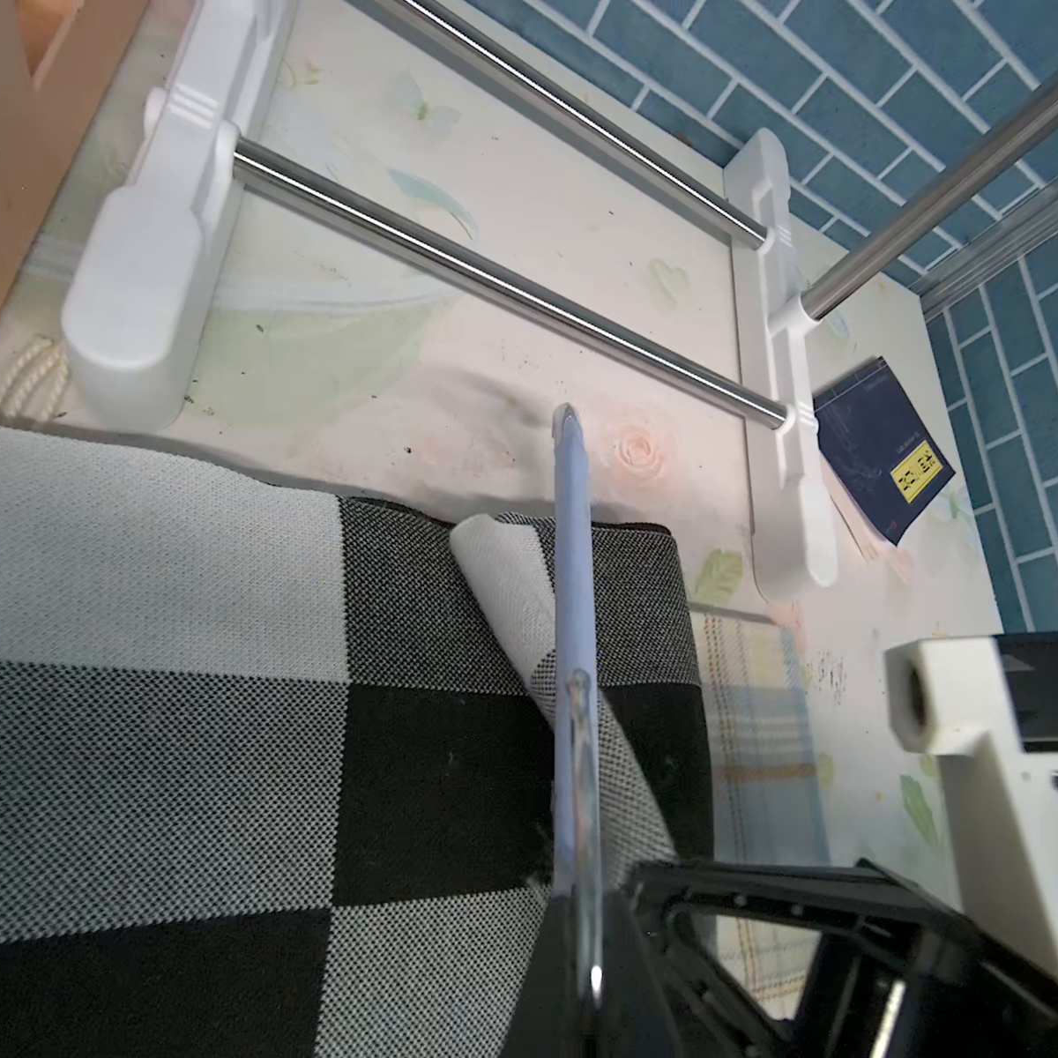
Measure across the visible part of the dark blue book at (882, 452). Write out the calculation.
True span ≈ 13.3 cm
Edges: (836, 380), (920, 511)
Apparent span = √((920 - 836)² + (511 - 380)²) = 156 px
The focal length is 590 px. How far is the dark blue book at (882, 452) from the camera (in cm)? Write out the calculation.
Distance from the camera = focal length · true span / apparent span = 590 · 13.3 / 156 = 50.3 cm
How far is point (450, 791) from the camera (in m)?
0.238
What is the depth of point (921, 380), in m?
0.642
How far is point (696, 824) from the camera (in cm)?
29.0
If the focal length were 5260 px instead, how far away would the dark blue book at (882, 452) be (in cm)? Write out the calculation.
Distance from the camera = focal length · true span / apparent span = 5260 · 13.3 / 156 = 448.4 cm
